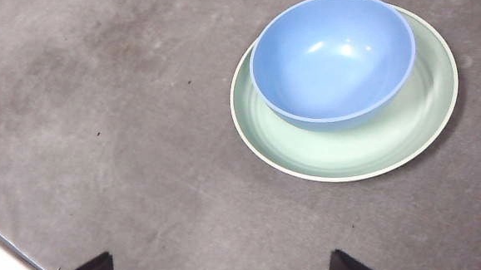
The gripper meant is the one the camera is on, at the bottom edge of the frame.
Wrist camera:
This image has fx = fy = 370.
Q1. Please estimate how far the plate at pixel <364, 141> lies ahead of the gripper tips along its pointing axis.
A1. ~22.8 cm

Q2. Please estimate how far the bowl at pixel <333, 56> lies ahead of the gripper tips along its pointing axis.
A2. ~30.8 cm

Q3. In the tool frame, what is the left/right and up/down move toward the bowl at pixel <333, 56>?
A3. 11.7 cm right, 4.3 cm up

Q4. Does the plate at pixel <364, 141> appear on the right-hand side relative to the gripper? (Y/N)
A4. Y

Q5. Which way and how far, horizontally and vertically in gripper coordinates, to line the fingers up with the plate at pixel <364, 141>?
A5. 13.1 cm right, 2.6 cm down

